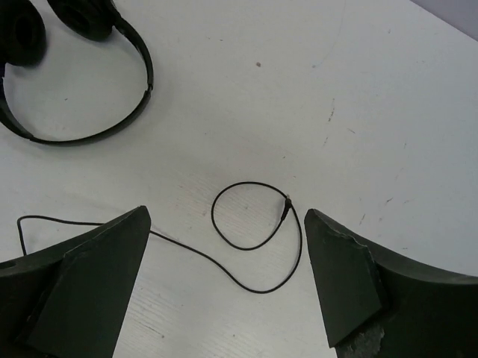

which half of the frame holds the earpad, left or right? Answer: left
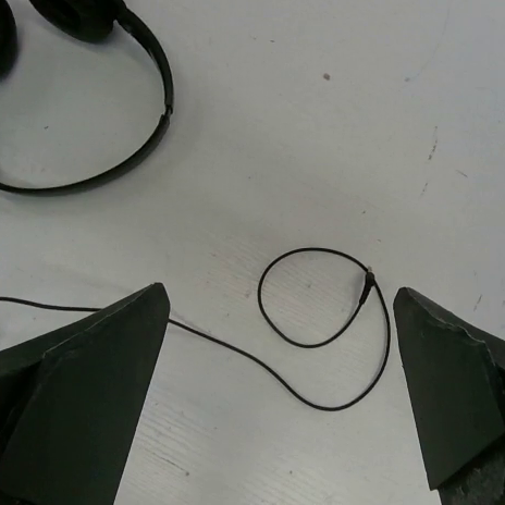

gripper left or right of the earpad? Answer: right
